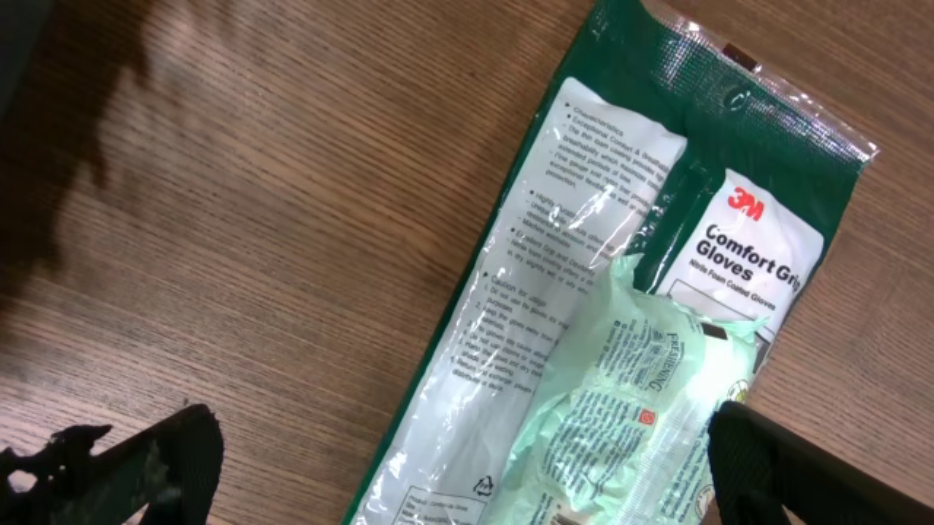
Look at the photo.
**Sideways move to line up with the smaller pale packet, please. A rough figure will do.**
I'd say 2 inches to the right.

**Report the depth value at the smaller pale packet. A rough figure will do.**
I'd estimate 6 inches.

